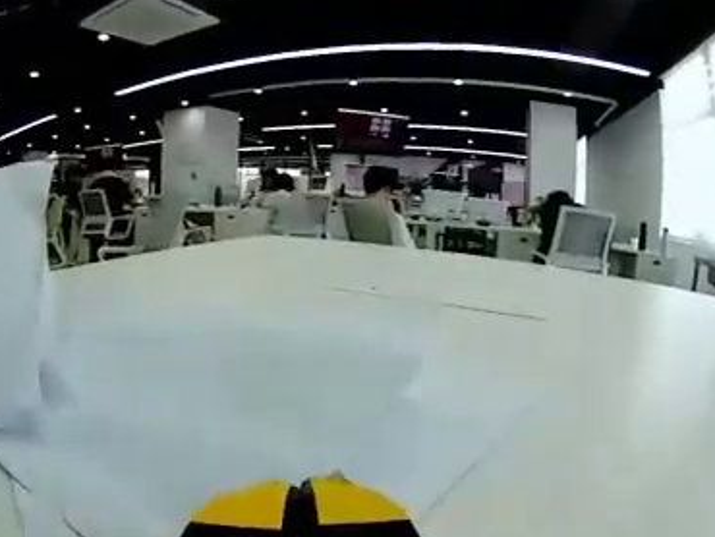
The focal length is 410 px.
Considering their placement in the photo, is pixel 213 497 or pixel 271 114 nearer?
pixel 213 497

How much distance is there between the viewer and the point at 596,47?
336.0 cm

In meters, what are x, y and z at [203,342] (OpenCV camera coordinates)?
(-0.129, 0.062, 0.321)

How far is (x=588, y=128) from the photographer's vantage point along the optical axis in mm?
5908

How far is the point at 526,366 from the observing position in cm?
31.9

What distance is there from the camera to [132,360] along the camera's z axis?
26.8cm

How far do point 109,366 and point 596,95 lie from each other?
620.5 cm

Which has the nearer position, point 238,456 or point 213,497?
point 213,497

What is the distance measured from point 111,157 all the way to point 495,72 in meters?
5.034

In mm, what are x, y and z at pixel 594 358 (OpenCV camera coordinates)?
(233, 80, 340)

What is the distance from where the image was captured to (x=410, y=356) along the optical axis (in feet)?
1.070

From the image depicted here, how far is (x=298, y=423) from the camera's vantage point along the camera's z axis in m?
0.212

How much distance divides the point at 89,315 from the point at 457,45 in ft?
14.022

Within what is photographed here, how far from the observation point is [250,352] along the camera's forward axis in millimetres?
312

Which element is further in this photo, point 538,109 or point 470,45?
point 538,109

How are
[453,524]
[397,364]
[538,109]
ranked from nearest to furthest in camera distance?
[453,524] < [397,364] < [538,109]

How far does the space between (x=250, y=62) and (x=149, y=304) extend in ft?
15.264

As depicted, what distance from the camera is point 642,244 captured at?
2.684m

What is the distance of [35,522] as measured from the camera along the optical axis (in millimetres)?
98

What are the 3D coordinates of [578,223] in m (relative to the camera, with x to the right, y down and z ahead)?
(1.435, -0.311, 2.345)

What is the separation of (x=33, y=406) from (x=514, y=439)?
0.930ft

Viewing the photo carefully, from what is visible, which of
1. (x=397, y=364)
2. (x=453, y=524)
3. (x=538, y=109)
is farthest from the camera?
(x=538, y=109)

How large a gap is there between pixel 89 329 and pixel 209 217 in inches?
141.69
